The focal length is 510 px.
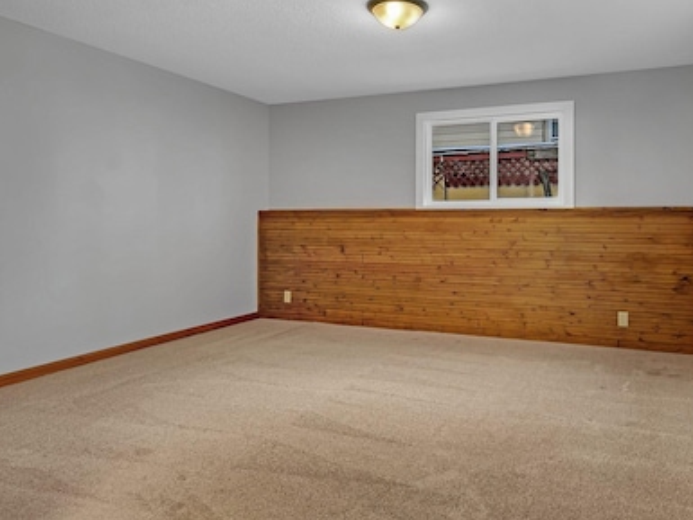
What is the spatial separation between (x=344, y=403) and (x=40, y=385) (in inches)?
79.4

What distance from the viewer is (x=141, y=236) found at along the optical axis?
4.60 m

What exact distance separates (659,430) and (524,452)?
768 millimetres

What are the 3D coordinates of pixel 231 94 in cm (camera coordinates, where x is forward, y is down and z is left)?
(543, -171, 114)

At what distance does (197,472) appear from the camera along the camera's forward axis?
7.69 feet

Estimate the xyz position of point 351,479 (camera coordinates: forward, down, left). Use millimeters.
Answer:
(2183, 881, -41)

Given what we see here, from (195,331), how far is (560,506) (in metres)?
3.93

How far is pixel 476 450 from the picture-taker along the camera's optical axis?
92.9 inches

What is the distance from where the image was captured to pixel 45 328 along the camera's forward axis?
3999mm

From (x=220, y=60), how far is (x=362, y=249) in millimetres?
2195

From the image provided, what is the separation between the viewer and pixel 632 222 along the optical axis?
403 cm

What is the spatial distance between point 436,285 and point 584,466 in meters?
2.91

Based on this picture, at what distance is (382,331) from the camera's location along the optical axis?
5.10 meters

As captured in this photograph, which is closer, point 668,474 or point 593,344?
point 668,474

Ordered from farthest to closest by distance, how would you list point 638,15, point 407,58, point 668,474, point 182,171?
point 182,171
point 407,58
point 638,15
point 668,474

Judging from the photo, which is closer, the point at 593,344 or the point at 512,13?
the point at 512,13

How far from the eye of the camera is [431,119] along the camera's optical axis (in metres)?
5.02

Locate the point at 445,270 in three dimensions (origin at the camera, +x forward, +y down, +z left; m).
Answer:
(4.92, 0.10, -0.98)

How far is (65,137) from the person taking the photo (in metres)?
4.02

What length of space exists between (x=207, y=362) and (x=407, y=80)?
294cm

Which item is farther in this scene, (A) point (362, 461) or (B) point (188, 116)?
(B) point (188, 116)

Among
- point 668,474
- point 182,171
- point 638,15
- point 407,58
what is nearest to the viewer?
point 668,474

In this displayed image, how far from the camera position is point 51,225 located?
157 inches
